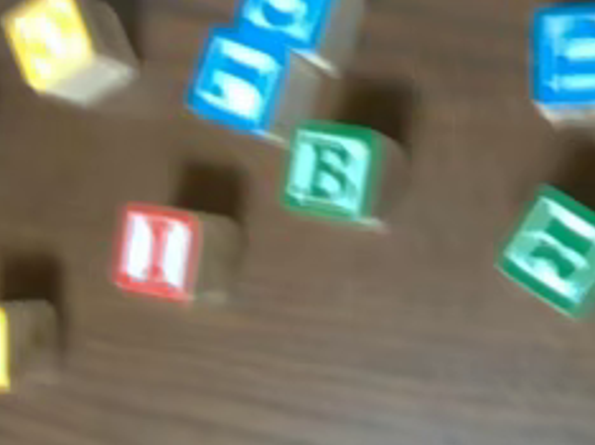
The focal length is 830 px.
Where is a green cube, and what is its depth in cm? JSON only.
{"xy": [560, 255], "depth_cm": 25.0}
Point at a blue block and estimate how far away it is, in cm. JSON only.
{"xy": [583, 34], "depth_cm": 25.0}
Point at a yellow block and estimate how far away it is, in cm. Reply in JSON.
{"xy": [47, 31], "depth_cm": 30.2}
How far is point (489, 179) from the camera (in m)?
0.287
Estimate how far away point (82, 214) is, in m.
0.331
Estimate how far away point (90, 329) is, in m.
0.329
